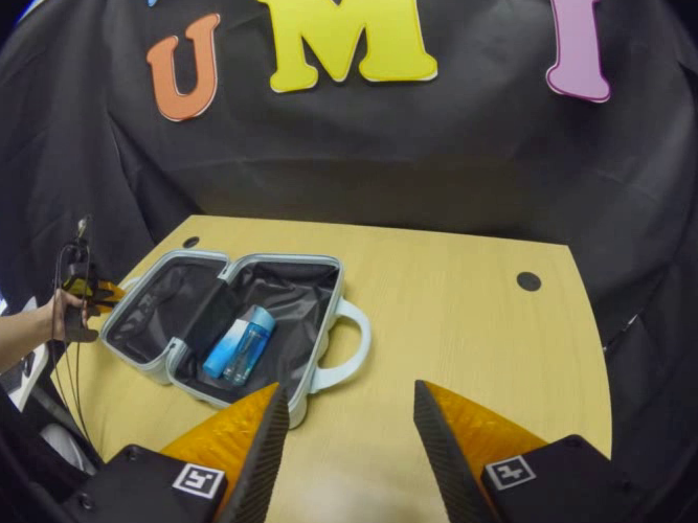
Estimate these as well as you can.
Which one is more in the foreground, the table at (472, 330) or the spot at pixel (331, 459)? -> the spot at pixel (331, 459)
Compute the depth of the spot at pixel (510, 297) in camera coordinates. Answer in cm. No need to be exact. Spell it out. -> fifty-eight centimetres
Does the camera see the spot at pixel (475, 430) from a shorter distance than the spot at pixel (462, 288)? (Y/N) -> Y
